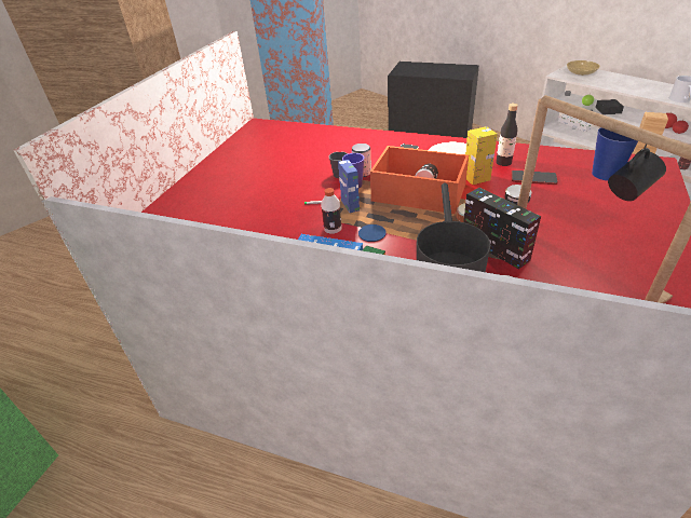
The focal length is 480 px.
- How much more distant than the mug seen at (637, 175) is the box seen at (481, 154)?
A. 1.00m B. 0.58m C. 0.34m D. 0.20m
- B
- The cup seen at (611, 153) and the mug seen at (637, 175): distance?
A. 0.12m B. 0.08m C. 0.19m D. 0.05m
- B
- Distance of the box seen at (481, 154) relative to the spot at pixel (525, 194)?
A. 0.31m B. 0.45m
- A
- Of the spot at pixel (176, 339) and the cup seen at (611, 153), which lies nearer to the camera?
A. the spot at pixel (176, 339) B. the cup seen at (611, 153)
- B
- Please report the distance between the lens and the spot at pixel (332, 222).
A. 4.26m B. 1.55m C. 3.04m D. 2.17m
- B
